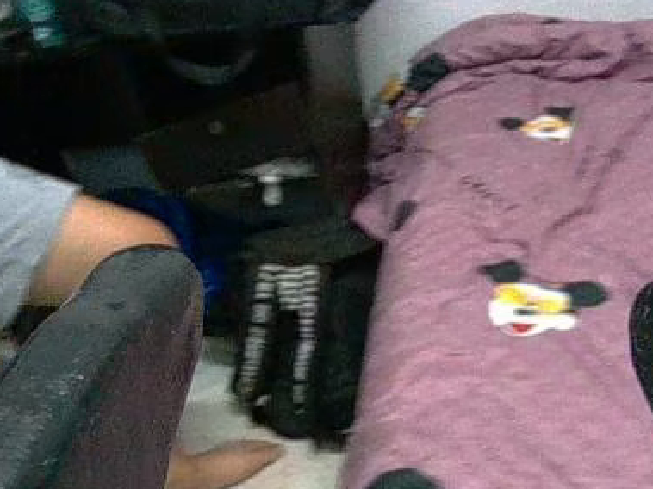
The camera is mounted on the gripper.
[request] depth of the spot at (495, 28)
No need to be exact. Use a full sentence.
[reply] The estimated depth of the spot at (495, 28) from the camera is 1.28 meters.
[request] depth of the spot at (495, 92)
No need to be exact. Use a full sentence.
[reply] The estimated depth of the spot at (495, 92) from the camera is 1.24 meters.
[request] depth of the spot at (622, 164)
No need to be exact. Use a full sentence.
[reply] The estimated depth of the spot at (622, 164) from the camera is 0.95 meters.
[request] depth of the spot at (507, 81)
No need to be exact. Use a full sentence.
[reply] The estimated depth of the spot at (507, 81) from the camera is 1.26 meters.
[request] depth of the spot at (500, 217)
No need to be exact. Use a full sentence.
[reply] The estimated depth of the spot at (500, 217) from the camera is 0.89 meters.
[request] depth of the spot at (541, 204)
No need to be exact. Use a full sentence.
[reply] The estimated depth of the spot at (541, 204) from the camera is 0.90 meters.
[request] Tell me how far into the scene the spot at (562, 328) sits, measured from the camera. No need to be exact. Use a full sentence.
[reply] In this image, the depth of the spot at (562, 328) is roughly 0.70 meters.
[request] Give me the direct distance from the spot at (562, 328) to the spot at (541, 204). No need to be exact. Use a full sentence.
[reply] The segment joining the spot at (562, 328) and the spot at (541, 204) has a length of 0.25 meters.
